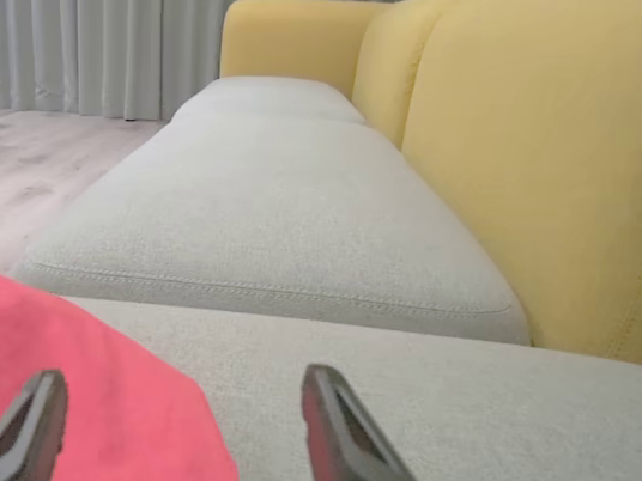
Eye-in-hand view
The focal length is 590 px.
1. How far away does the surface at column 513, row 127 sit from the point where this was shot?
The distance between the lens and the surface at column 513, row 127 is 0.90 m.
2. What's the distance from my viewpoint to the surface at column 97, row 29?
Judging by eye, the surface at column 97, row 29 is 3.63 m from the camera.
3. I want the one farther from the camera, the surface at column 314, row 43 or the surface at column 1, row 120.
From the camera's viewpoint, the farther of the surface at column 314, row 43 and the surface at column 1, row 120 is the surface at column 1, row 120.
